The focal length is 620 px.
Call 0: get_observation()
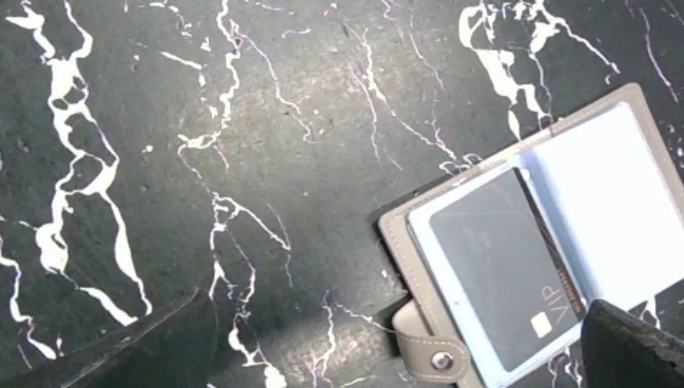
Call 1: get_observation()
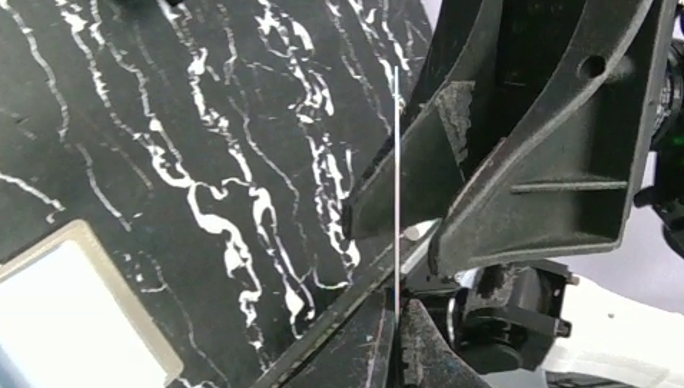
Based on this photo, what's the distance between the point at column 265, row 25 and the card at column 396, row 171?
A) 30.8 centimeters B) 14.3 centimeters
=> A)
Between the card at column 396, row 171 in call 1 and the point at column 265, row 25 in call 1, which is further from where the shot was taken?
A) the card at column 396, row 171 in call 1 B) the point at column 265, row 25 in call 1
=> B)
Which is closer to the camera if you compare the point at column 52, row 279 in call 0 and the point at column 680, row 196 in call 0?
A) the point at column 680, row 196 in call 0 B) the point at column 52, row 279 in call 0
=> B)
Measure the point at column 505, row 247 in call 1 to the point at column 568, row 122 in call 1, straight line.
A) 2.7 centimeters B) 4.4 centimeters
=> B)
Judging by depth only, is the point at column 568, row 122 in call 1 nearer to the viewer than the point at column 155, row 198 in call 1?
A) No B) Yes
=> B)
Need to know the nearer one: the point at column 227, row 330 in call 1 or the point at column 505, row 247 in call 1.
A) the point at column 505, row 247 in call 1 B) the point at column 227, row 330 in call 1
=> A)
